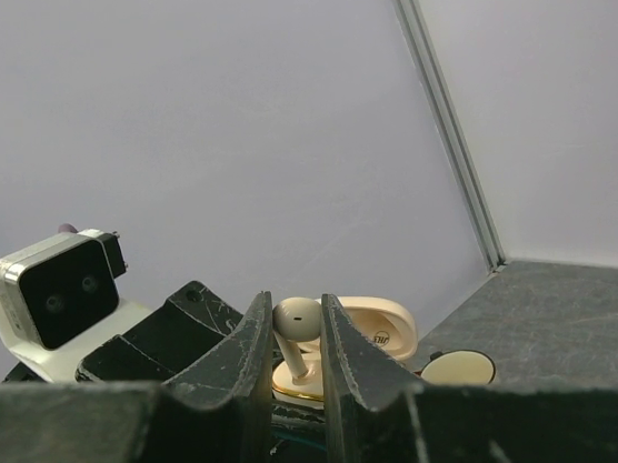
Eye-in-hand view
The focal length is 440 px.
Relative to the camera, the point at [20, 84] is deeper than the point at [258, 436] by 45.3 cm.
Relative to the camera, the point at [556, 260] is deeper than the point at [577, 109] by 14.2 cm.
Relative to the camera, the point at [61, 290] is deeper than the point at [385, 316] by 3.8 cm.
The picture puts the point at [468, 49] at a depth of 75.5 cm.
